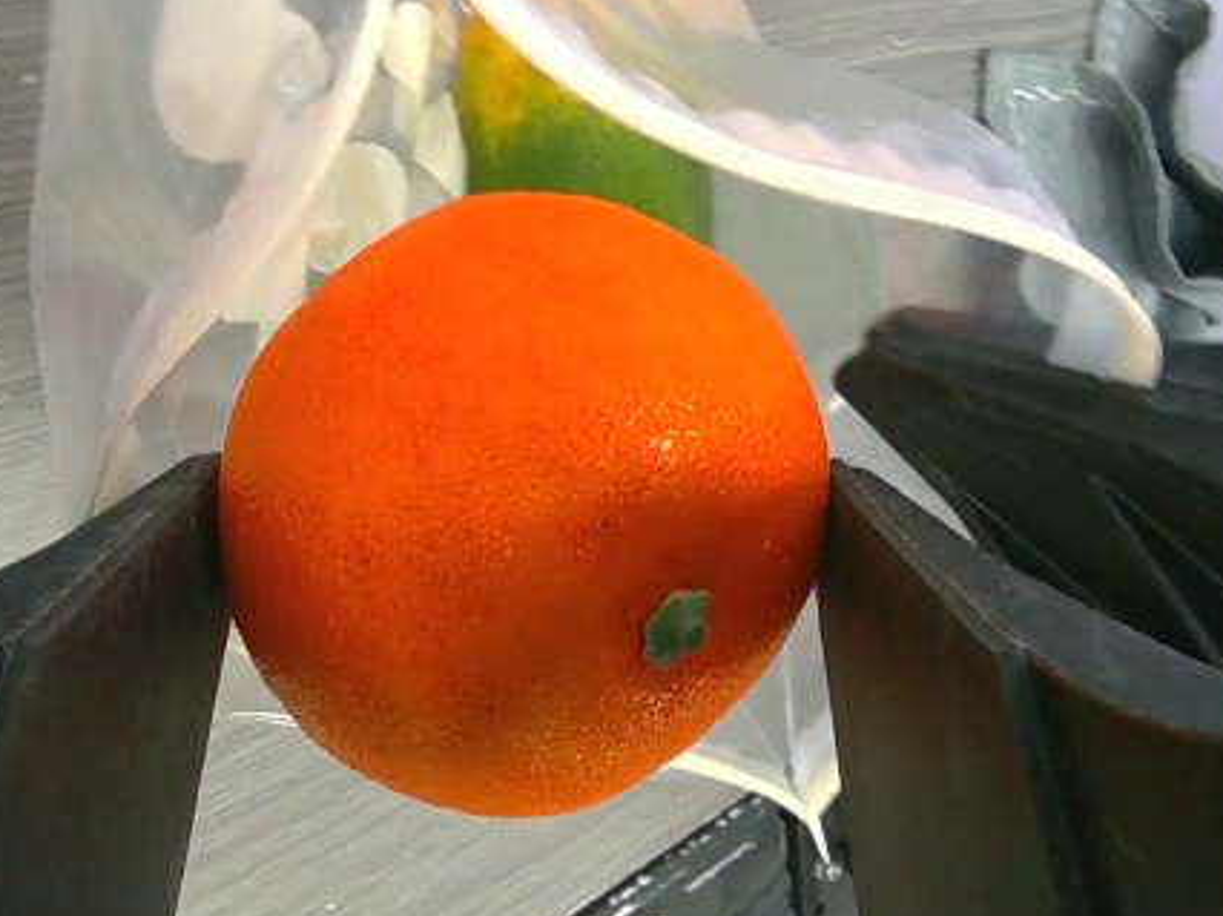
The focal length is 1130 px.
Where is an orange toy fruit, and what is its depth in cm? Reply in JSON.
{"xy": [526, 469], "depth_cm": 11.4}
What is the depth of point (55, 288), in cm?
26.5
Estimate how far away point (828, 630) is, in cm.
12.7
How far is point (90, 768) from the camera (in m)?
0.09
